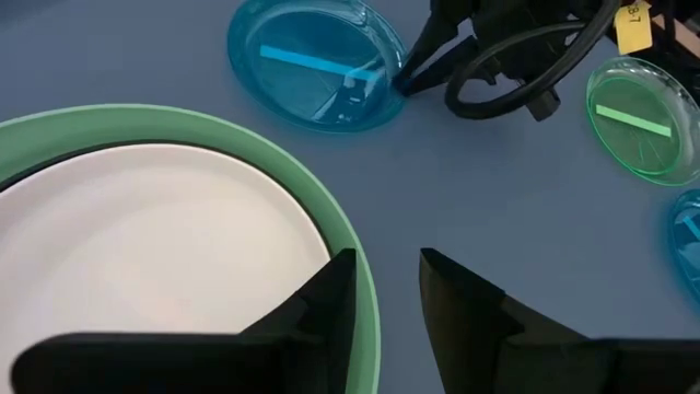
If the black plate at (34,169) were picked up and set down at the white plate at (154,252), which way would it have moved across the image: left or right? right
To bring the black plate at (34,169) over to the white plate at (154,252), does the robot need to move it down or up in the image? down
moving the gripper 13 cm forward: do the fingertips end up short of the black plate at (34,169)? no
